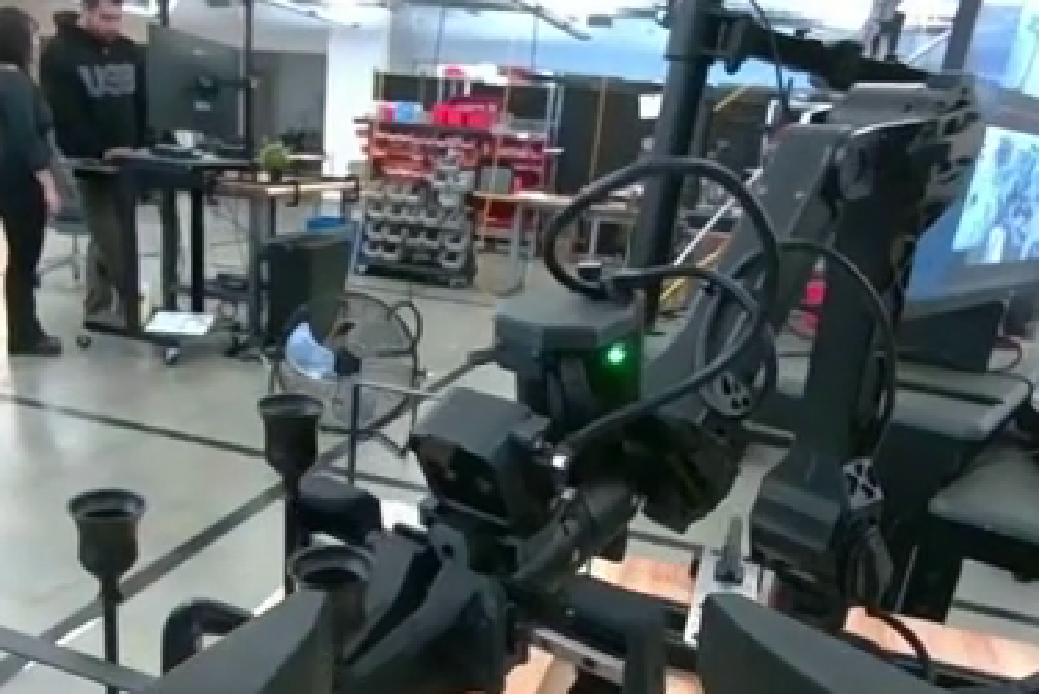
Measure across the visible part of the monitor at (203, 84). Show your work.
Real span ≈ 41.5 cm
Edge pixels: (147, 84), (244, 84)
Span in pixels = 244 - 147 = 97 px
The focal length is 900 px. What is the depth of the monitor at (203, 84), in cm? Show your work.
Depth = focal length * real span / span in pixels = 900 * 41.5 / 97 = 385.1 cm
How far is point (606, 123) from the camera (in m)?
4.708
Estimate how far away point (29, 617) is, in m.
2.211
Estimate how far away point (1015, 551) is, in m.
0.990
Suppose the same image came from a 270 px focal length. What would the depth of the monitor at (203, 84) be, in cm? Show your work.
Depth = focal length * real span / span in pixels = 270 * 41.5 / 97 = 115.5 cm
